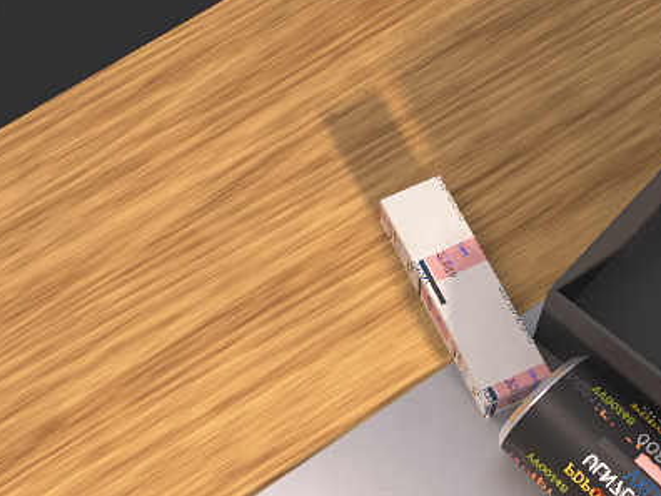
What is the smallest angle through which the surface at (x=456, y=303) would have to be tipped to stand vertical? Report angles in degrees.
90

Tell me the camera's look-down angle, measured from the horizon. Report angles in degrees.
64

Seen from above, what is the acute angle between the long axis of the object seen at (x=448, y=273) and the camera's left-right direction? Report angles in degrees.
66

